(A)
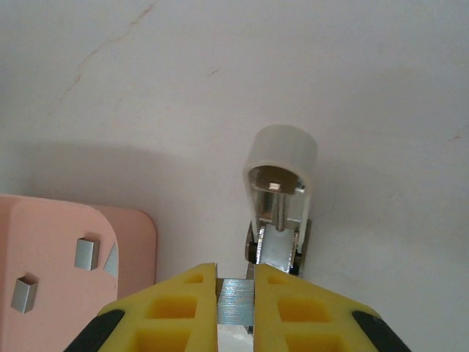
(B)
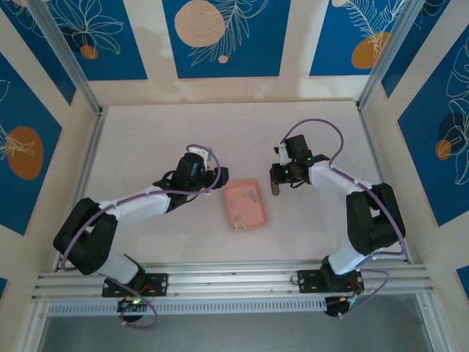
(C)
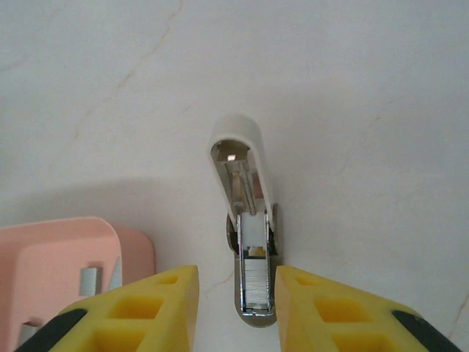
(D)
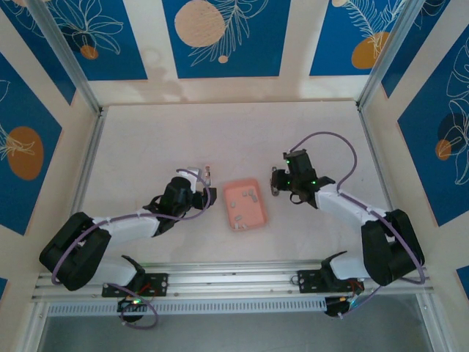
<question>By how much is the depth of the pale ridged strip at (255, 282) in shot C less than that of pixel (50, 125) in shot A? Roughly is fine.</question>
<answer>42 millimeters</answer>
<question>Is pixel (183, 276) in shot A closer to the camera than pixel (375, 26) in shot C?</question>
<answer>yes</answer>
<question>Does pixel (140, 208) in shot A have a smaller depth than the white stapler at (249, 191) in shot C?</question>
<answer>no</answer>
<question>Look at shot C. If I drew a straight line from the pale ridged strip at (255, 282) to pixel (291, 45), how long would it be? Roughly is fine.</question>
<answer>153 millimeters</answer>
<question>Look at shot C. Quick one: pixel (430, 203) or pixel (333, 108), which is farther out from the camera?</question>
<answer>pixel (333, 108)</answer>
